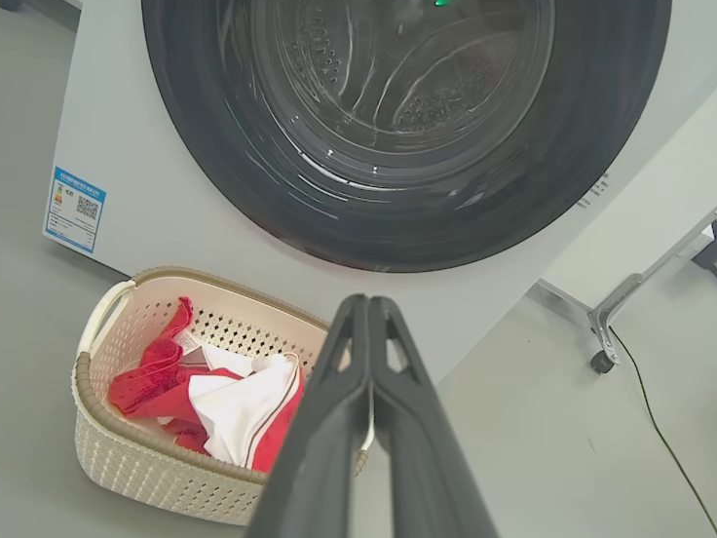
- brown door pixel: Not in the image.
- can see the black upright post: No.
- 3D dist point (239, 471) to point (618, 20) (inches): 18
- door position in the image: (409, 70)
